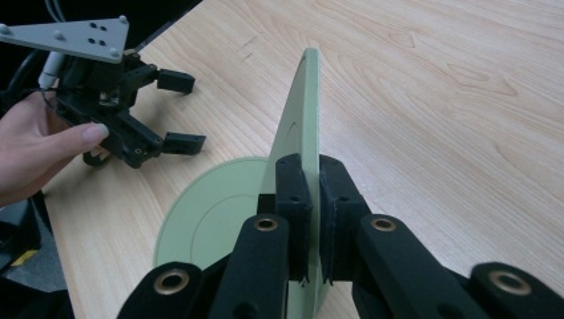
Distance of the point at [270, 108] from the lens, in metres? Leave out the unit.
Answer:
0.304
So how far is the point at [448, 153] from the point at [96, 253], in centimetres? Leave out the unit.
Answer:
33.9
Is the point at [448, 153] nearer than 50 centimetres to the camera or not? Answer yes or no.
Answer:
Yes.
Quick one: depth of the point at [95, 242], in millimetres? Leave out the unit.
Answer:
294
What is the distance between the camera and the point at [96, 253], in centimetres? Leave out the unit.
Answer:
28.8
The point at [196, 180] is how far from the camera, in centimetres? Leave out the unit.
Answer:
27.4
